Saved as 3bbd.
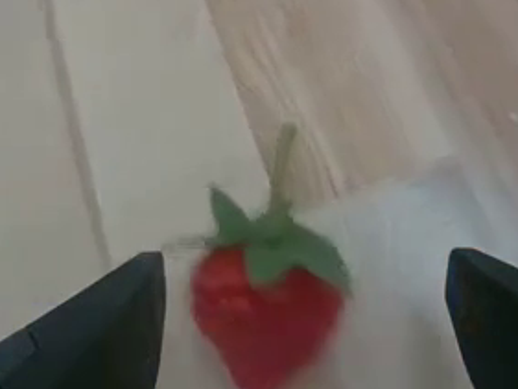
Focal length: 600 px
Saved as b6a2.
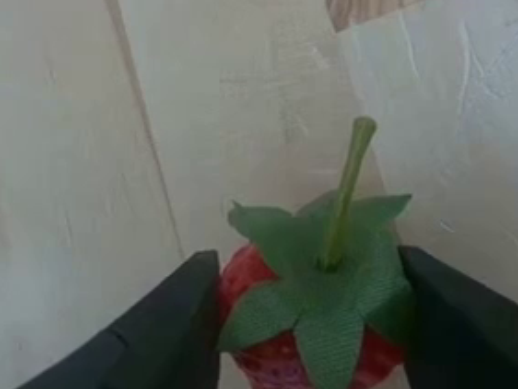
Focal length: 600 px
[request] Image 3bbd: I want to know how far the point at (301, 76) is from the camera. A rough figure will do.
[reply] The range from the camera to the point at (301, 76) is 0.16 m.
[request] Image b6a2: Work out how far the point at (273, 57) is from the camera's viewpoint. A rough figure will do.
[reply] The point at (273, 57) is at a depth of 0.12 m.
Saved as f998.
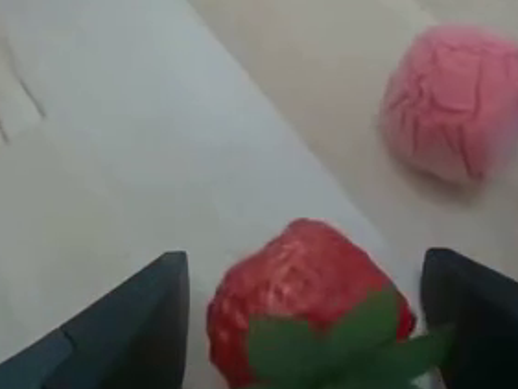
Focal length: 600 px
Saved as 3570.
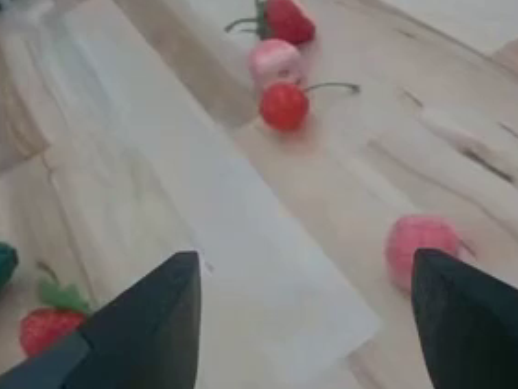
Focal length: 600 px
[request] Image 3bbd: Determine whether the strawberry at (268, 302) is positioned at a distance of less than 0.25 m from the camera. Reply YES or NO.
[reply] YES
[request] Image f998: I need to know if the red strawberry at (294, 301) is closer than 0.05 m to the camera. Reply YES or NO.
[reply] NO
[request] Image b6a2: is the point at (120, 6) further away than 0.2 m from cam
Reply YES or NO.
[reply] NO
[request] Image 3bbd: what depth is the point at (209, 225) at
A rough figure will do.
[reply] The camera is separated from the point at (209, 225) by 0.15 m.
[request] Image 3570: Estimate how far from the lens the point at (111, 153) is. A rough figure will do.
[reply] The distance between the lens and the point at (111, 153) is 0.35 m.
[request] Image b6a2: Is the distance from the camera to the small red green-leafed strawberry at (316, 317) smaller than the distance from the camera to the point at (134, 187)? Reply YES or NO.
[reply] YES
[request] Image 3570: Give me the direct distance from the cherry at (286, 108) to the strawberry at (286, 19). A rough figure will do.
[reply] The Euclidean distance from the cherry at (286, 108) to the strawberry at (286, 19) measures 0.08 m.
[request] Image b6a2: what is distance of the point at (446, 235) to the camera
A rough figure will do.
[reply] From the lens, the point at (446, 235) is about 0.11 m away.
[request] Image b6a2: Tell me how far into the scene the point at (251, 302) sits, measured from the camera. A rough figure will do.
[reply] The photo places the point at (251, 302) at a depth of 0.09 m.
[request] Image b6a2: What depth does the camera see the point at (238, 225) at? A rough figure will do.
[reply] From the lens, the point at (238, 225) is about 0.10 m away.
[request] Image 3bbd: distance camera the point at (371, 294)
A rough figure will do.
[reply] Along the camera's viewing axis, the point at (371, 294) is 0.14 m out.
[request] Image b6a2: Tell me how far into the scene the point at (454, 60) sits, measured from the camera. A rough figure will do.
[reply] The estimated depth of the point at (454, 60) from the camera is 0.11 m.
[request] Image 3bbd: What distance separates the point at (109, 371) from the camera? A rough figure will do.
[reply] Relative to the camera, the point at (109, 371) sits at a depth of 0.08 m.
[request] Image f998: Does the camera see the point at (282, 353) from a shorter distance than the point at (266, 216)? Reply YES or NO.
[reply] YES
